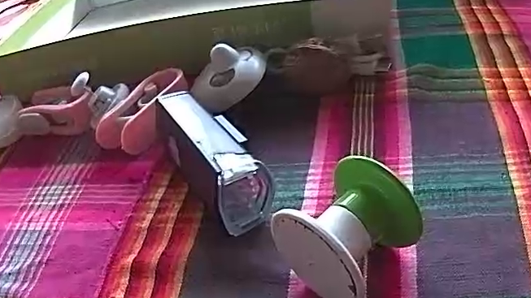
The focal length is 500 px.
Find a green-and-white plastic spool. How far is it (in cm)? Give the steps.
Position in the image: (376, 210)
Edges: (299, 277), (397, 178)
Size in pixels = sqrt((397 - 299)**2 + (277 - 178)**2) = 139 px
Physical size ~ 4.0 cm
Depth = focal length * physical size / size in pixels = 500 * 4.0 / 139 = 14.4 cm
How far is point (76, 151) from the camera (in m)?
0.223
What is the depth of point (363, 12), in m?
0.225
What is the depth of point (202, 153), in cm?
16.1
